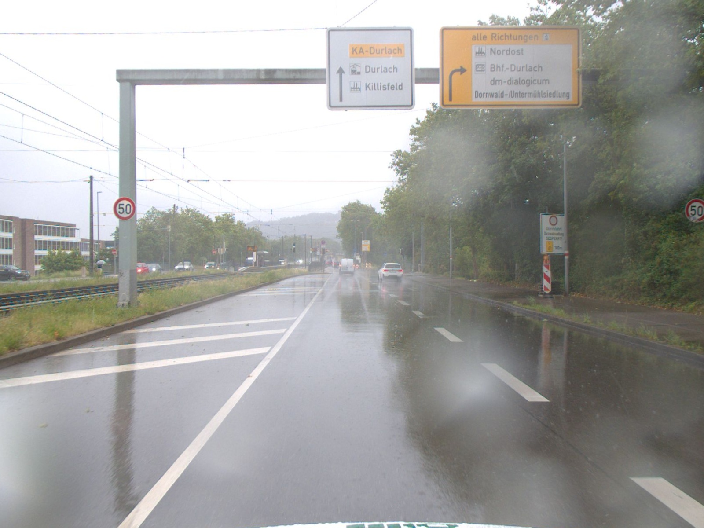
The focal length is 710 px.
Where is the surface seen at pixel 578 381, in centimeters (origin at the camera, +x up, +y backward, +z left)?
(-459, -2886, -925)

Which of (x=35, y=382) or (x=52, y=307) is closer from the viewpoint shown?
(x=35, y=382)

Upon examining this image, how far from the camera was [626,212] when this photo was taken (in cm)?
2565

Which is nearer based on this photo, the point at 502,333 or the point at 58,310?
the point at 58,310

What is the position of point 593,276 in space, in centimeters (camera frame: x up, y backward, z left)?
(-48, -2851, -975)

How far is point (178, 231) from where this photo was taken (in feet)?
62.6

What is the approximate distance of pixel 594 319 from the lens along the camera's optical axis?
57.7 ft

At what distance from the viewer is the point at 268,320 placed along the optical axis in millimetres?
18547

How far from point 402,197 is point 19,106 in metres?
9.72

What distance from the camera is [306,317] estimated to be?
61.4ft

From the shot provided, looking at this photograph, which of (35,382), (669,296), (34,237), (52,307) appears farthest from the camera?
(669,296)

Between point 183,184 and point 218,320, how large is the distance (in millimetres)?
3554

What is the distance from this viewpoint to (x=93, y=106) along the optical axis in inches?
713

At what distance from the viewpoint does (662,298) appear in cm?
2185

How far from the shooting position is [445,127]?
18491 millimetres

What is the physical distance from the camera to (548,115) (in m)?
18.2

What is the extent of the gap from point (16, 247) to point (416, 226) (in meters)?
10.1

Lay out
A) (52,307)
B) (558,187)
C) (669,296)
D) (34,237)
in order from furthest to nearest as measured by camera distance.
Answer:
1. (558,187)
2. (669,296)
3. (34,237)
4. (52,307)

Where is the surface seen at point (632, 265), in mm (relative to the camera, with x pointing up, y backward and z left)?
(-65, -25181, -9996)

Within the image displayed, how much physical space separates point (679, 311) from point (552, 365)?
10.6m

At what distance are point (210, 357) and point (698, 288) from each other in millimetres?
15314

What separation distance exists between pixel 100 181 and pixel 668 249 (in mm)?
16671
